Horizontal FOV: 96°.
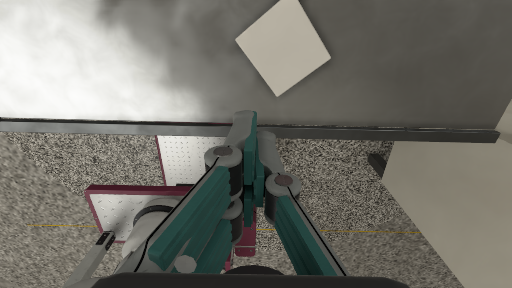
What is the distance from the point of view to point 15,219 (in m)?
1.771

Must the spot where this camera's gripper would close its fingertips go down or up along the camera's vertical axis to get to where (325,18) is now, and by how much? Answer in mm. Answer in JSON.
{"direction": "up", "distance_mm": 221}

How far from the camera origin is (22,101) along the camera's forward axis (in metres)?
0.462

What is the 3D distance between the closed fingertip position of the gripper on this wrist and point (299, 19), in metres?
0.342

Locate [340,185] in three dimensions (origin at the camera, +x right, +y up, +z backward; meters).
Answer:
(0.590, -0.290, -1.616)

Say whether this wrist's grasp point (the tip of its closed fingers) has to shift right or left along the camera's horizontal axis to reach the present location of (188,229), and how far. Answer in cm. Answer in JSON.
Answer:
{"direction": "left", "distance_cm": 1.7}

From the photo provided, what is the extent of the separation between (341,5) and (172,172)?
3.760ft

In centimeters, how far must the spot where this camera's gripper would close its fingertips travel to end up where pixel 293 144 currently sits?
135.5

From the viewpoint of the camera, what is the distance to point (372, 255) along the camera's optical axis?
6.422 ft

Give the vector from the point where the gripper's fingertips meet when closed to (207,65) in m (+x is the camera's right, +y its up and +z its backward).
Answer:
(-0.089, 0.153, -0.297)

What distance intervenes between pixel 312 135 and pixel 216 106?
0.205m

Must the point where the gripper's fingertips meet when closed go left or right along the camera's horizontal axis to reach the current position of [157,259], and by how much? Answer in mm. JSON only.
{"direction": "left", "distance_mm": 21}

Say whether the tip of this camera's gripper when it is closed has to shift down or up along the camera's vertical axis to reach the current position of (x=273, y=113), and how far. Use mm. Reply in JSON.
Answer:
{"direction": "up", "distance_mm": 70}

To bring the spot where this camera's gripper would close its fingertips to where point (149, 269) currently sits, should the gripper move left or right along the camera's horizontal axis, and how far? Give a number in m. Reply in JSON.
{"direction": "left", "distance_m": 0.023}

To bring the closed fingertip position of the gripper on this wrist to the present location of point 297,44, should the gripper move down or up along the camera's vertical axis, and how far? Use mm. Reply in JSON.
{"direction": "up", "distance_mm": 181}

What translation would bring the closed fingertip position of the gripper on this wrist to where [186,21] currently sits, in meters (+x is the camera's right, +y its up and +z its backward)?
(-0.118, 0.217, -0.263)

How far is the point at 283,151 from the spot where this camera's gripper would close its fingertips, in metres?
1.370

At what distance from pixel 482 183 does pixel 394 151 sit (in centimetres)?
47.4

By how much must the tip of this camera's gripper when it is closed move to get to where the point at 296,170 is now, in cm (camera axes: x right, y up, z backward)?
(27.4, -17.1, -142.5)

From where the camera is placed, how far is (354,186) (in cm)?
162.0
